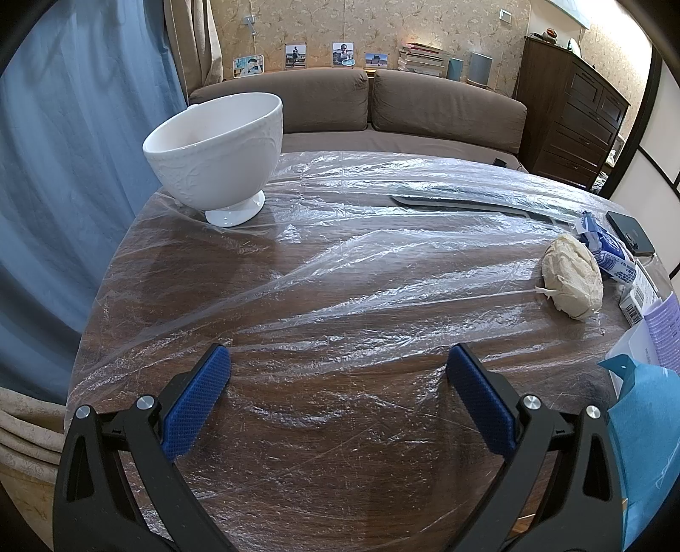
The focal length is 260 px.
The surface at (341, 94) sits 1094 millimetres from the camera.
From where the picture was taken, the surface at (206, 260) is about 147 millimetres away.
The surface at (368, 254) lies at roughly 150 millimetres from the camera.
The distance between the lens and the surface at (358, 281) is 139 millimetres.
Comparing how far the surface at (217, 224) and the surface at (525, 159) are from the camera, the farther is the surface at (525, 159).
